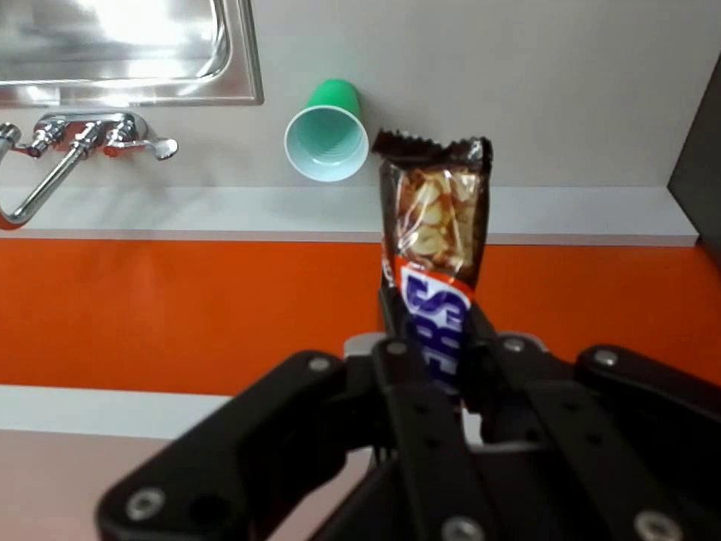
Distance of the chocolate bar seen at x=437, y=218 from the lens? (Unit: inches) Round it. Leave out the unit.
6
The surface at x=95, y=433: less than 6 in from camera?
no
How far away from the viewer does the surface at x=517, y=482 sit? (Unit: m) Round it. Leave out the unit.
0.09
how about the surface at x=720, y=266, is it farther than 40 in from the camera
no
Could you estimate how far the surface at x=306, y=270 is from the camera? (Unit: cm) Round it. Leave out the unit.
67
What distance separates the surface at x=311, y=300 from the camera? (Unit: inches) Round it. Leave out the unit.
25
